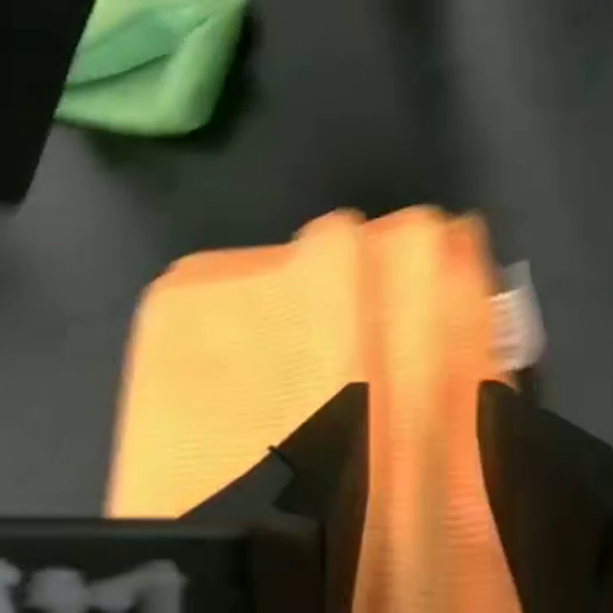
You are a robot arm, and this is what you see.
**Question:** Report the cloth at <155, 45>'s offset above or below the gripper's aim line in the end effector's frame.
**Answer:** Up: 3 in

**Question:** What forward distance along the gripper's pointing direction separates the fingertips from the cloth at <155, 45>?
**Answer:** 7 in

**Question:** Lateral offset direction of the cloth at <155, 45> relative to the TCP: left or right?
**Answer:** Left

